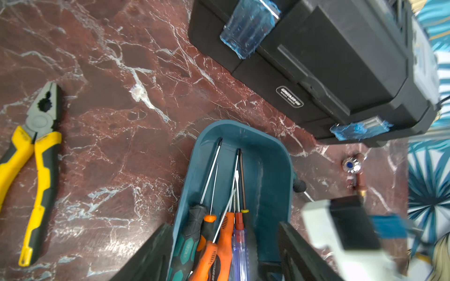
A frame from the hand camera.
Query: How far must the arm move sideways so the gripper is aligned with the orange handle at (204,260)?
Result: Left 0.026 meters.
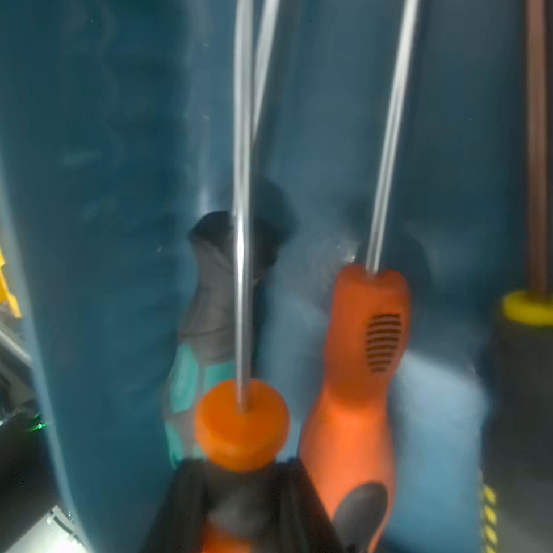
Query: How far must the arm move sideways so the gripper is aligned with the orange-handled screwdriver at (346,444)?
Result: Right 0.030 meters.
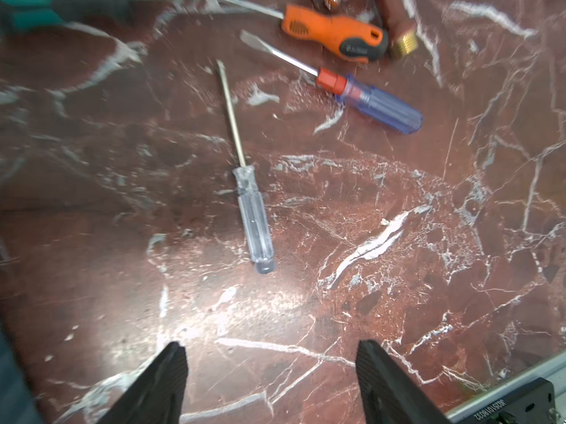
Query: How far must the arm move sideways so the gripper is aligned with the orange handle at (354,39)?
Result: Right 0.063 meters.
